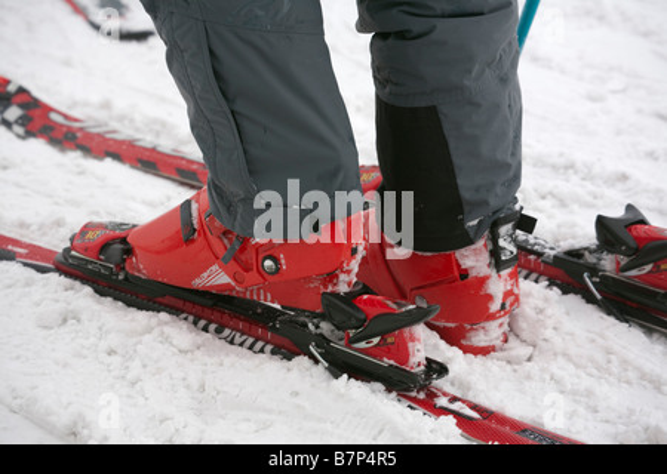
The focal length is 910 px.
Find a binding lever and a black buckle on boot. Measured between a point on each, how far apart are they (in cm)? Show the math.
Binding lever: at (618, 231), depth ≈ 116.3 cm
Black buckle on boot: at (509, 239), depth ≈ 108.8 cm
Offset in the image plane ≈ 15.5 cm
Depth offset = 116.3 − 108.8 = 7.5 cm
Straight-line distance = √(offset in the image plane² + depth offset²) = √(15.5² + 7.5²) = 17.2 cm
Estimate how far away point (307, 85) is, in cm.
95.7
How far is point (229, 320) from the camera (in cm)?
113.8
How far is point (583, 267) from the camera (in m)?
1.220
